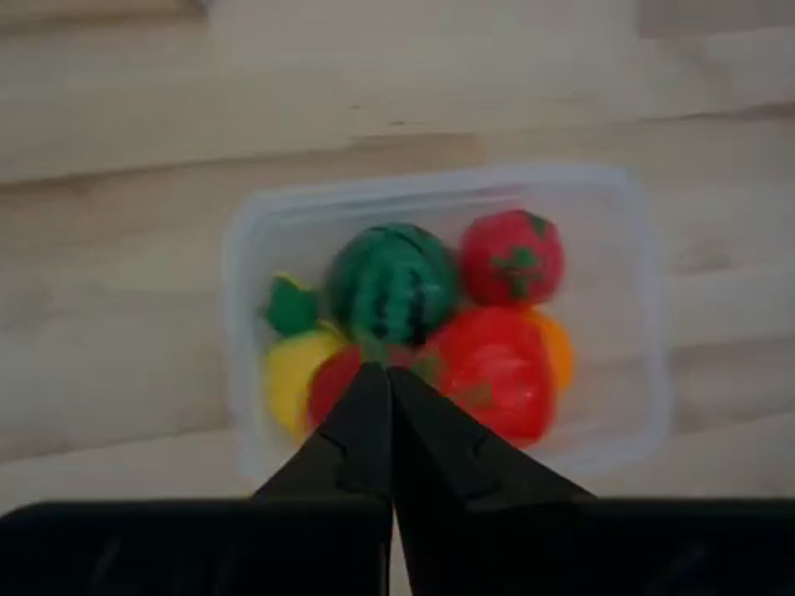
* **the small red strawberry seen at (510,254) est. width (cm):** 4.3
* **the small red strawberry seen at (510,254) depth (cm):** 22.4
